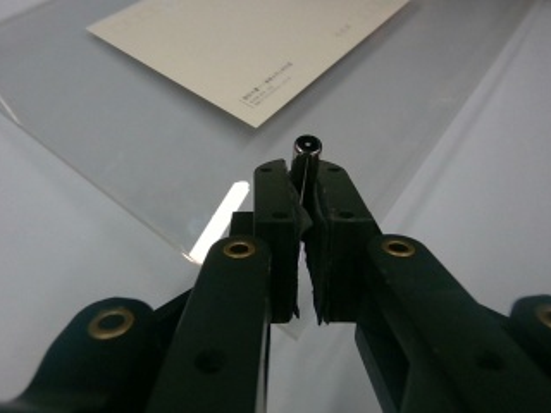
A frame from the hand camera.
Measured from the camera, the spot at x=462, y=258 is 155 millimetres away.
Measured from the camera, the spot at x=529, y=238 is 163 millimetres away.
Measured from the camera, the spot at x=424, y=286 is 63 millimetres away.
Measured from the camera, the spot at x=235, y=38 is 227 millimetres away.
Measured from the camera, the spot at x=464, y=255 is 155 millimetres away.
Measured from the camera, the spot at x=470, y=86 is 218 millimetres away.
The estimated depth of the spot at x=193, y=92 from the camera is 198 millimetres.
